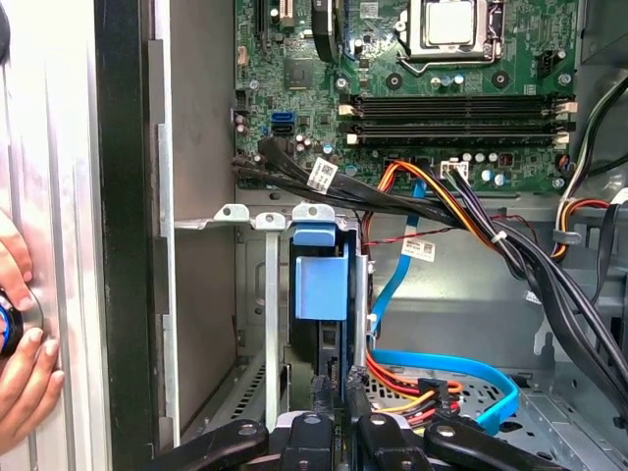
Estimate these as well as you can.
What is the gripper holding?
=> It isn't clear that the gripper is holding anything, though its black fingers are near the blue plastic part in the metal bracket.
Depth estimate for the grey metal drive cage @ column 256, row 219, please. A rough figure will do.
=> 16 cm
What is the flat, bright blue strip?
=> A cable
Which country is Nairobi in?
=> Kenya
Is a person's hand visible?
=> Yes, part of a person's hand is visible at the left edge.
